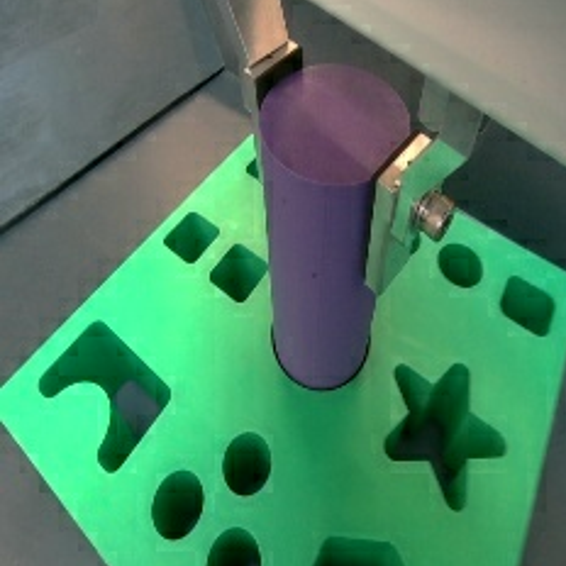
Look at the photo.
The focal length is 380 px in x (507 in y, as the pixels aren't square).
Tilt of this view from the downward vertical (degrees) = 41
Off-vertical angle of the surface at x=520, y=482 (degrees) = 90
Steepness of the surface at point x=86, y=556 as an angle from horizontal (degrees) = 0
